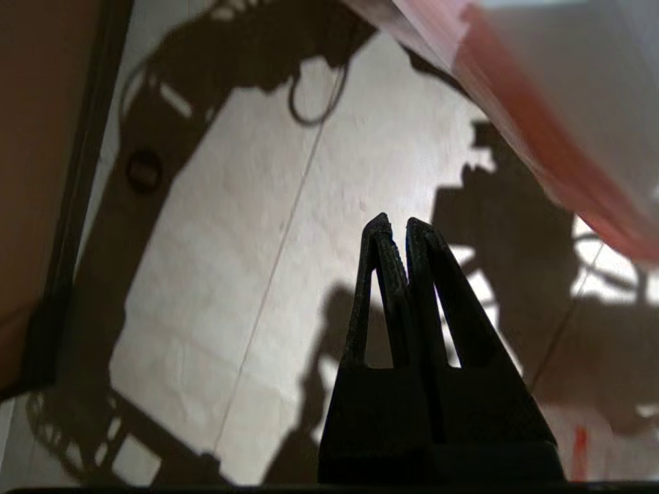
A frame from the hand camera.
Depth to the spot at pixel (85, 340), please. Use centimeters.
67.4 cm
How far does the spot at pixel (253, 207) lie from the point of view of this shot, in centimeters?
51.9 cm
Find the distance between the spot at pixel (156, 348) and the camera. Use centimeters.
61.4 cm
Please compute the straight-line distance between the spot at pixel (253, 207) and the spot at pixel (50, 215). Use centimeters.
29.3 cm
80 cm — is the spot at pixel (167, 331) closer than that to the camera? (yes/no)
yes
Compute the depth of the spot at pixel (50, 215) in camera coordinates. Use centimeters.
60.8 cm
